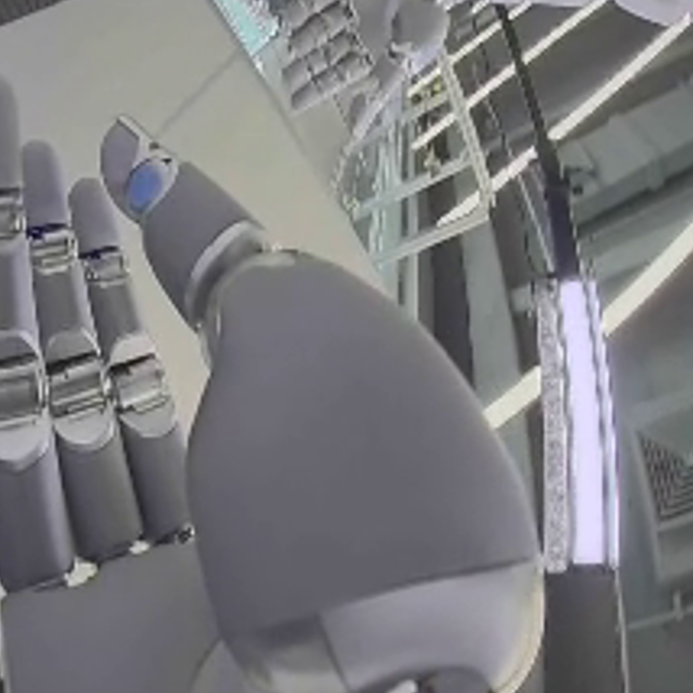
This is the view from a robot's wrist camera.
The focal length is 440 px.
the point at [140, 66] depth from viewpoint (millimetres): 1052
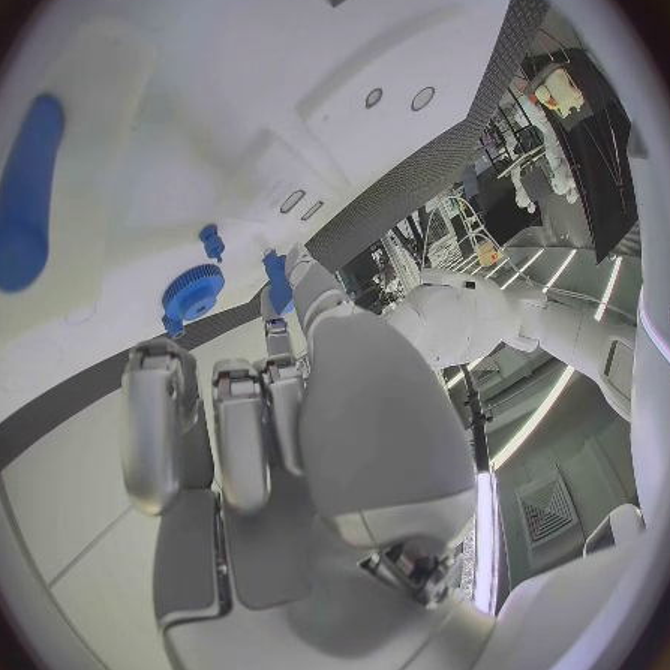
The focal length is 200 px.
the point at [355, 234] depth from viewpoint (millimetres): 399
